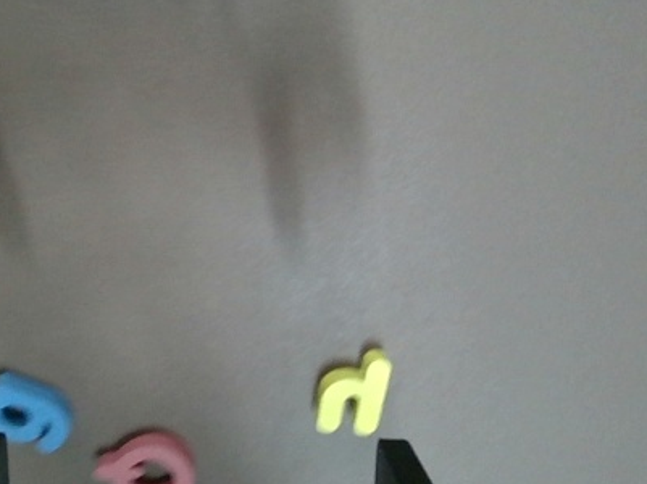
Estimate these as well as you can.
[request] Imagine showing someone this image flipped left-to-right; which object would they see farther left, the small blue letter @ (25, 410) or the yellow letter @ (365, 383)?
(A) the yellow letter
(B) the small blue letter
[reply] (A) the yellow letter
[request] If the robot clears objects from left to right in the image, which does it pick first, the yellow letter @ (365, 383) or the small blue letter @ (25, 410)?
(A) the yellow letter
(B) the small blue letter
[reply] (B) the small blue letter
